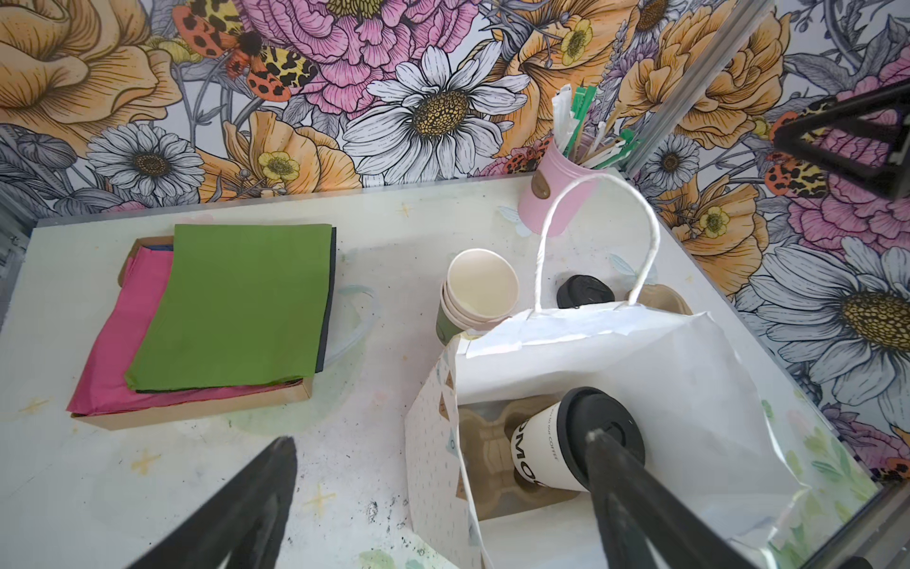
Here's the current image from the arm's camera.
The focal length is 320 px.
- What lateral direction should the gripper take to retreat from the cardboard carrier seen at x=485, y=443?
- Left.
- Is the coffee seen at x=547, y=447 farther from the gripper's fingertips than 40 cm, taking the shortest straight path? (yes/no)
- No.
